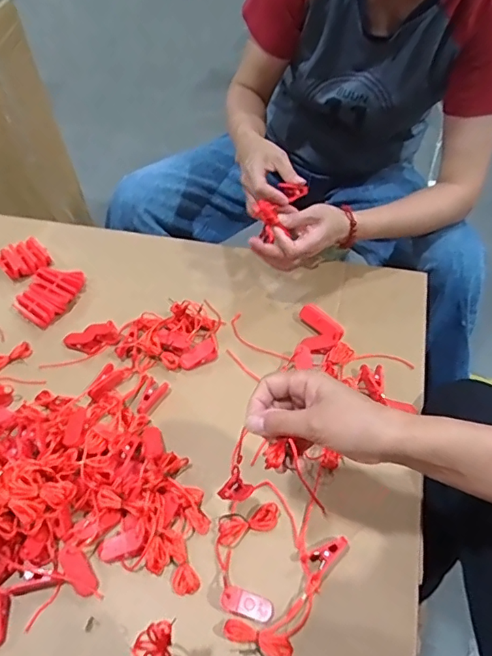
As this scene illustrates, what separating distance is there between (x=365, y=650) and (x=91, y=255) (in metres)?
0.615

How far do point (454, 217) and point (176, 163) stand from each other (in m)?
0.461

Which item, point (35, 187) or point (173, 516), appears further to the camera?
point (35, 187)

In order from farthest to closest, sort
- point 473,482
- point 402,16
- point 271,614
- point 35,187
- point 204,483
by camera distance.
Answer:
point 35,187 > point 402,16 > point 204,483 > point 271,614 > point 473,482

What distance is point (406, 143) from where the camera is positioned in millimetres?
898

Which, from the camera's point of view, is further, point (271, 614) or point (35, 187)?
point (35, 187)

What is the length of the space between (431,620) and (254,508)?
51.2 cm

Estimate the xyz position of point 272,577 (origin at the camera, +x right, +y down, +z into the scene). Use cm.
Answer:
(2.6, 24.5, 48.9)

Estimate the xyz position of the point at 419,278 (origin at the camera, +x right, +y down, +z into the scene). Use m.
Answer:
(0.249, -0.071, 0.717)

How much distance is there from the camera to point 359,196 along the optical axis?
0.879 meters

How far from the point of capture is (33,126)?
103.5 centimetres

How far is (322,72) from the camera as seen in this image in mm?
768

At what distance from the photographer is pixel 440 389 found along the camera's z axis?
60.9 cm

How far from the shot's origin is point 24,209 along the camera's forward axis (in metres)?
1.033

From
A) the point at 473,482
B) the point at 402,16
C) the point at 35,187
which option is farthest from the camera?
the point at 35,187

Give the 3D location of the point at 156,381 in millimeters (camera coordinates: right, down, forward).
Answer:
(-112, 67, 621)

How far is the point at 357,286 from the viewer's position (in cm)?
71.2

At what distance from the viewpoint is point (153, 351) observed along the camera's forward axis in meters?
0.632

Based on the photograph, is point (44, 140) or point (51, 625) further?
point (44, 140)

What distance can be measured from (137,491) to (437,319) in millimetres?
511

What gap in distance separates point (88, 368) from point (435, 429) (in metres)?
0.436

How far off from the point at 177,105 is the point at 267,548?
1.515 meters

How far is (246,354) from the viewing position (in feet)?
2.152
